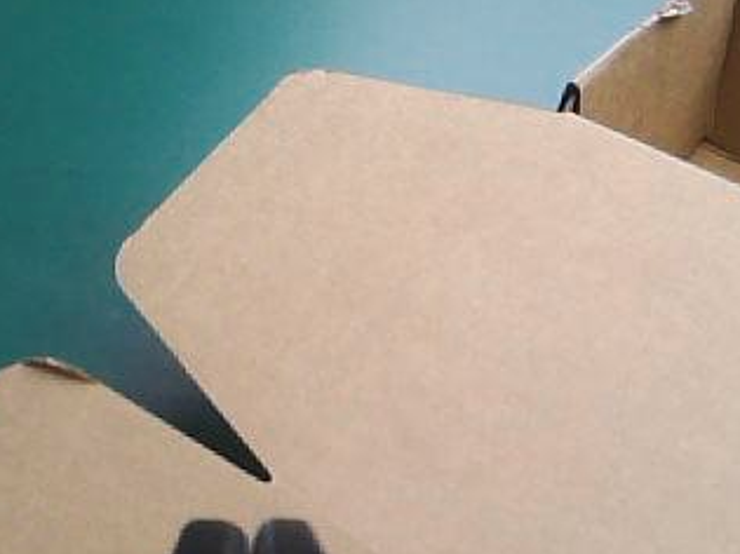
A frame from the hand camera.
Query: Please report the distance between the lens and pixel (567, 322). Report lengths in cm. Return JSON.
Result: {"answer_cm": 34.7}
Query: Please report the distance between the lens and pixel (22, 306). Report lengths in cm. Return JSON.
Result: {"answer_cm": 43.4}
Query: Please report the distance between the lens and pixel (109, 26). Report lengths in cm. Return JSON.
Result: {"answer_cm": 60.7}
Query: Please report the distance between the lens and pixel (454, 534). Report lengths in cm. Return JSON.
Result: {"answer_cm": 30.5}
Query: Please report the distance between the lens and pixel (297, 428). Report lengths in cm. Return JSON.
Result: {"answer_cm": 33.0}
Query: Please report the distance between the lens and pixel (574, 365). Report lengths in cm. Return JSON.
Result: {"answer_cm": 33.7}
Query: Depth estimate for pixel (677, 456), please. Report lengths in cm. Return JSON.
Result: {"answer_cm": 31.7}
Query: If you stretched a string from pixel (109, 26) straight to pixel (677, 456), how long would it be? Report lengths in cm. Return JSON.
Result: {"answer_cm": 40.5}
